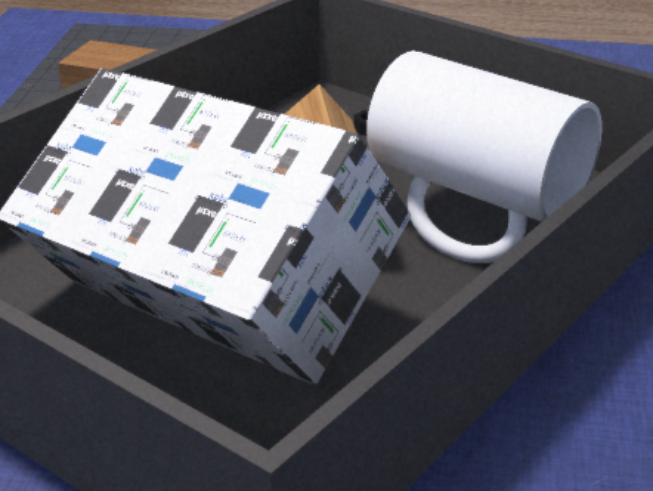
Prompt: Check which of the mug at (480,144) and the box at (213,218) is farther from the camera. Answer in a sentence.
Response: That's the mug.

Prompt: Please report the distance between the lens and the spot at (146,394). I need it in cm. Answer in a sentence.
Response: It's 41.9 cm away.

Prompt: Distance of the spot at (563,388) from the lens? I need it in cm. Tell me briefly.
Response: Estimated at 53.9 cm.

